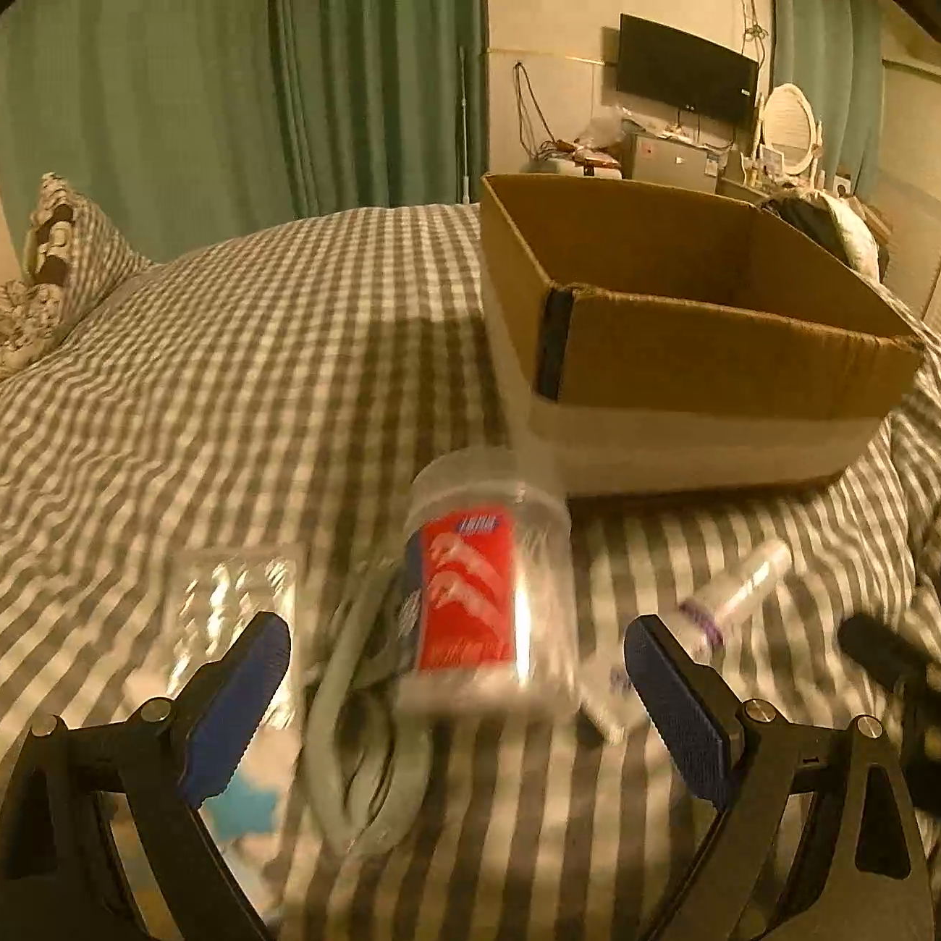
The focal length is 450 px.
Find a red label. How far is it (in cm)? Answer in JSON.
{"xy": [466, 550], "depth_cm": 13.0}
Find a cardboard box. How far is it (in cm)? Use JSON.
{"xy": [672, 338], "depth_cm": 11.7}
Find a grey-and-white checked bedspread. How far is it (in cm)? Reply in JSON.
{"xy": [265, 386], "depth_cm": 26.0}
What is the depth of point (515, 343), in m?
0.167
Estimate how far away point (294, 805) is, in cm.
12.4
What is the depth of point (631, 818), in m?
0.111
